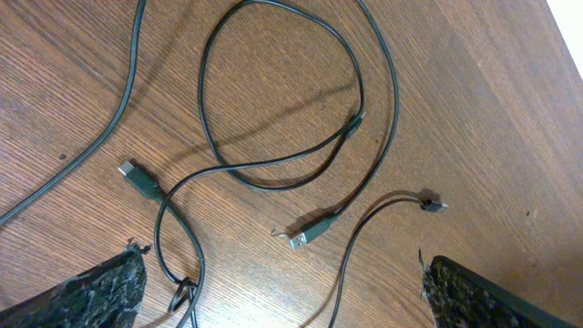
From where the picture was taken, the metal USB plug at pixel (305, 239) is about 260 mm away.
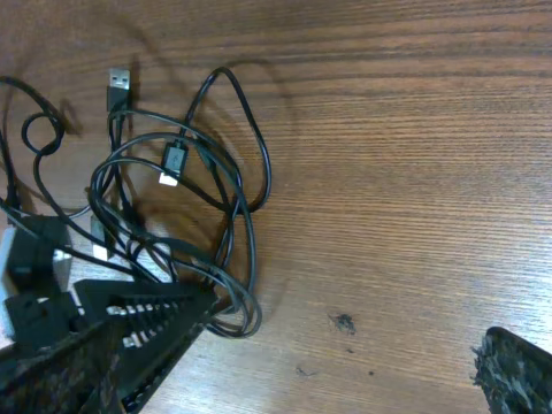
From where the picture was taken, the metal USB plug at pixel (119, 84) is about 268 mm away.
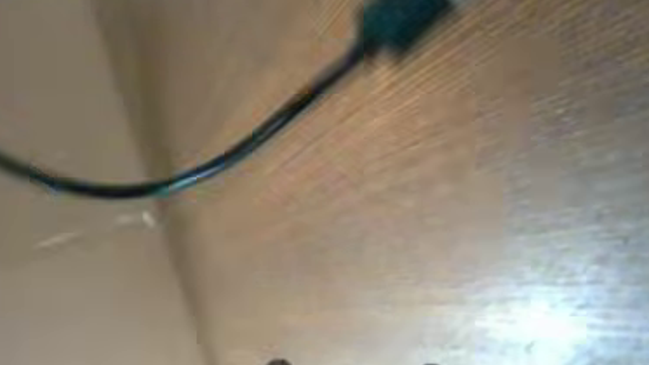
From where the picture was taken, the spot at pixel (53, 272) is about 907 mm away.
